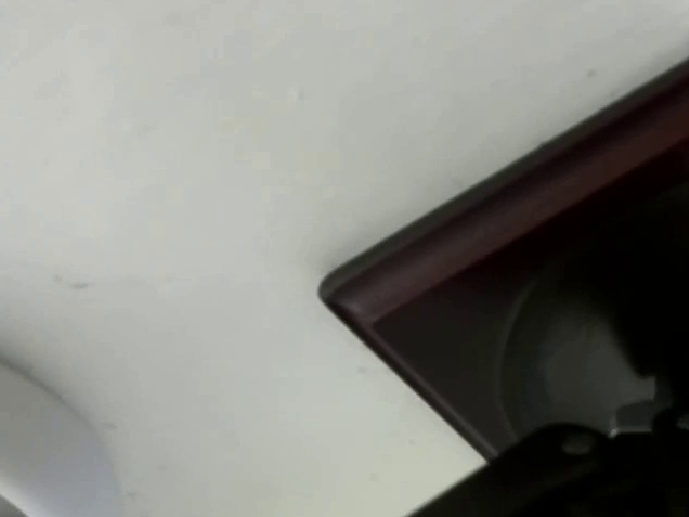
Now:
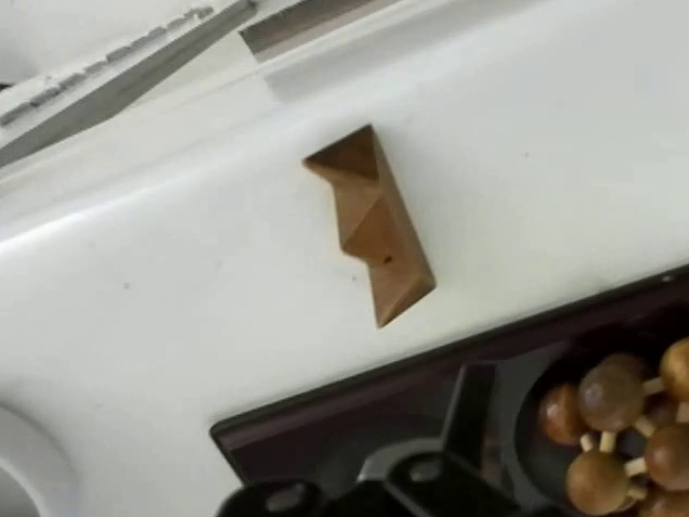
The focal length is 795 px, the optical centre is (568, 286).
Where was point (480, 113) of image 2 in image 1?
out of view
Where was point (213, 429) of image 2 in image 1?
[327, 286]
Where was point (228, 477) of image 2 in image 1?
[370, 376]
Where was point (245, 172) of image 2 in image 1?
out of view
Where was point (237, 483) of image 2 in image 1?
[390, 384]
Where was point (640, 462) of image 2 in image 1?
out of view
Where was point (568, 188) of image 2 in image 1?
out of view
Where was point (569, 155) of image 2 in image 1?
out of view
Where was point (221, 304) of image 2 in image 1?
out of view
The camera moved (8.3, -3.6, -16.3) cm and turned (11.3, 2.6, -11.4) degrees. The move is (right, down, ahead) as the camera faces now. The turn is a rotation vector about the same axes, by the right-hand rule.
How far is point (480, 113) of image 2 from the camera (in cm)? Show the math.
In image 1: out of view, so can't triangulate
Estimated depth: about 26.4 cm
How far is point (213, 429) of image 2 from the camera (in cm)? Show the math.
In image 1: (327, 286)
Lens distortion: small
Corrected for the turn = (327, 286) rotated by (-11.3, -2.6, 11.4) degrees = (273, 392)
Disparity in x = 273 - 213 = 60 px
Pixels from centre = 273 - 568 = -295 px
Depth = (focal length * move right - pixels from centre * move ahead) / disparity = (795 * 8.3 - (-295) * (-16.3)) / 60 = (6598.5 - 4808.5) / 60 = 1790 / 60 = 29.8 cm
